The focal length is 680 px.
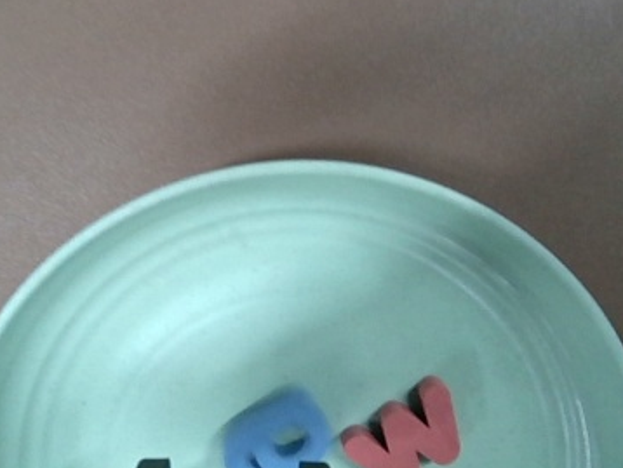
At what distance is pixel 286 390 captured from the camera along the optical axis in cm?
20.4

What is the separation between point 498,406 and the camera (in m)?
0.207

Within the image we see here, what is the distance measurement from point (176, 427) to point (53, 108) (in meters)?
0.102

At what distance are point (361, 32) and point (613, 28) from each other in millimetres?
73

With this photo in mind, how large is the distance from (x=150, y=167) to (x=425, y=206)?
0.080 m

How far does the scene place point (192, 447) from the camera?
0.671 ft

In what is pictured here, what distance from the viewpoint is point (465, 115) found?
0.661 ft

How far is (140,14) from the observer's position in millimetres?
192

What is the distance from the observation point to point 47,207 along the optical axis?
197 mm

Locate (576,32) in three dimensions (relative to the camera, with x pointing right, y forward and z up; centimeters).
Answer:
(7.6, 20.1, 5.8)

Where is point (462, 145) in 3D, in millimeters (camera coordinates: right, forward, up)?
(44, 202, 26)

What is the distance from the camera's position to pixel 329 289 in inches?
7.90

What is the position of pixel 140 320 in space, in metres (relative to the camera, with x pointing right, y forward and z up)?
(-0.051, 0.197, -0.026)

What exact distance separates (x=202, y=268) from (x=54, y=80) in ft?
0.226

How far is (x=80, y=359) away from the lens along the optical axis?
0.196m

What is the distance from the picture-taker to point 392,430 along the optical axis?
0.199 metres

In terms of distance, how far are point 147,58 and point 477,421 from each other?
147mm

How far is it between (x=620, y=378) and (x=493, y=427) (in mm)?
41
